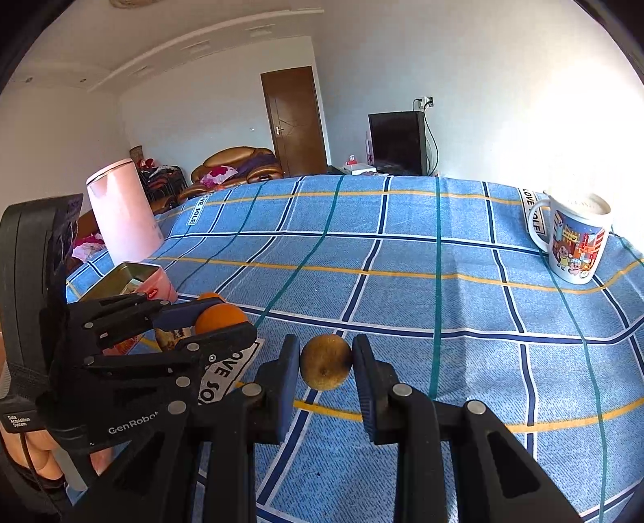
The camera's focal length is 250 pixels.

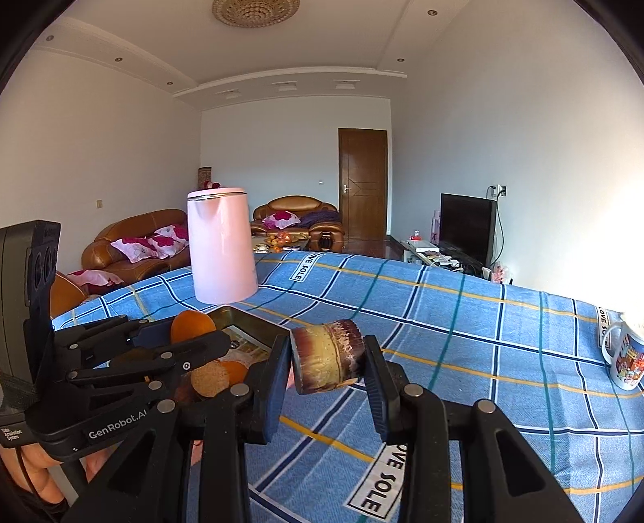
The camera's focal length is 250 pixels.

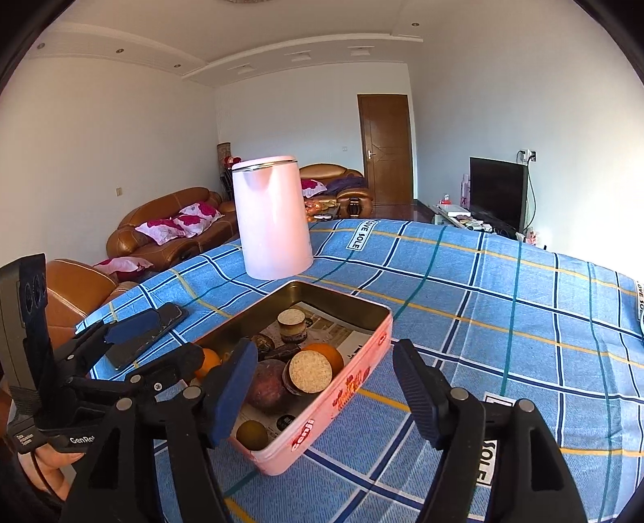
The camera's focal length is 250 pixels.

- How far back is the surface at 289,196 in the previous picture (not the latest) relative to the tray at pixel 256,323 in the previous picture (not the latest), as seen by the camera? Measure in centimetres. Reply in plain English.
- My estimate is 370.6 cm.
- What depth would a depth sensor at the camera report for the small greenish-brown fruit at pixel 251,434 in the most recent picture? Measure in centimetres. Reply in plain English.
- 15.5 cm.
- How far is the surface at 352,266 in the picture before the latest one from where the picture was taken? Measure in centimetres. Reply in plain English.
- About 48.7 cm.
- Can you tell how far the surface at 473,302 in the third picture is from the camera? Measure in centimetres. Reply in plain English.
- Its depth is about 31.1 cm.
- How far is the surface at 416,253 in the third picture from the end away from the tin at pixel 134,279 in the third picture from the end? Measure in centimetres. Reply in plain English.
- approx 42.7 cm
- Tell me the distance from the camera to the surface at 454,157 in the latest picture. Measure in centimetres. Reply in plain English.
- Roughly 243.3 cm.
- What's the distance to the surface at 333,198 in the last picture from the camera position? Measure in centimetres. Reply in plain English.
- It's about 328.5 cm away.
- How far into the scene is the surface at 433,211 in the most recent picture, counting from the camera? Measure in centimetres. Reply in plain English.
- 366.0 cm, roughly.
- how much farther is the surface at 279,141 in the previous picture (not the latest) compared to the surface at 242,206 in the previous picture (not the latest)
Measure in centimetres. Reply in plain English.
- It's 360.1 cm deeper.
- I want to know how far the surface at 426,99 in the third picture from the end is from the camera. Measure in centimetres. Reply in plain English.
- Approximately 130.1 cm.
